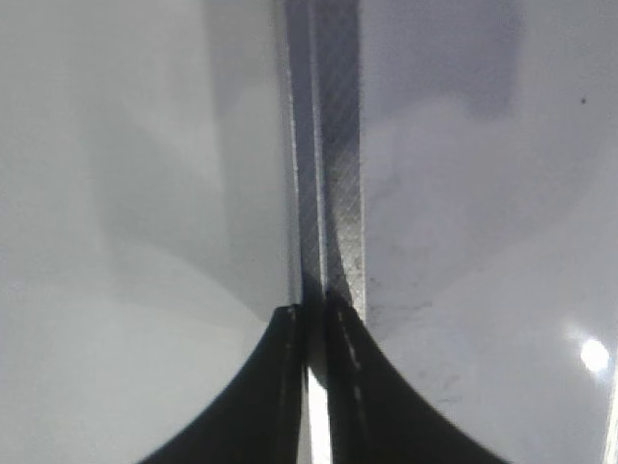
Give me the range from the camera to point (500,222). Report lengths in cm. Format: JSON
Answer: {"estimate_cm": 12.2}
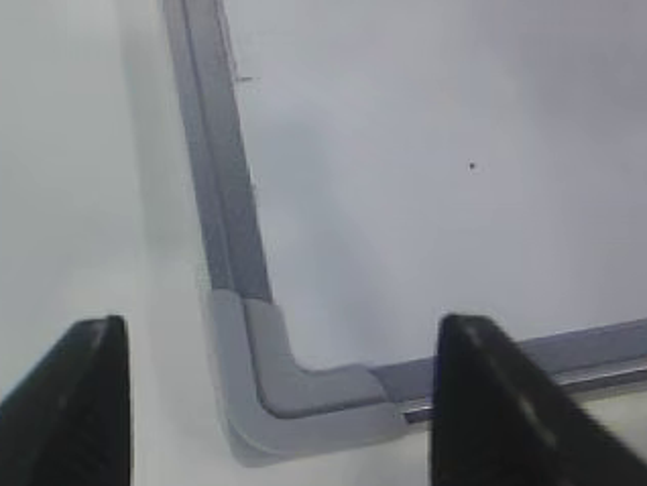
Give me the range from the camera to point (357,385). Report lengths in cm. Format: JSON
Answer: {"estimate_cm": 28.5}
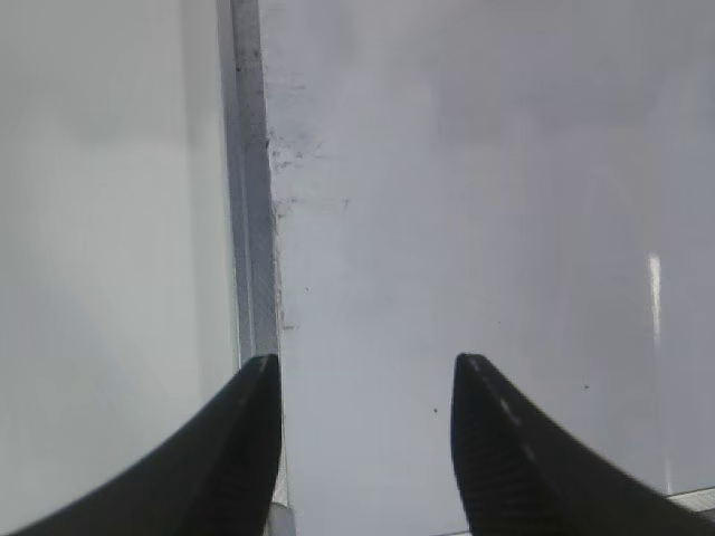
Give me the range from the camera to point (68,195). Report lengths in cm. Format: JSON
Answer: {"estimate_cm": 22.4}
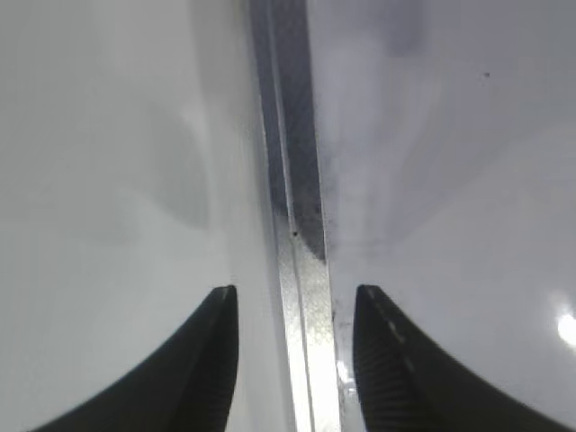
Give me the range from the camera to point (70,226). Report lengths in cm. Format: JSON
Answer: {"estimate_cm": 14.5}
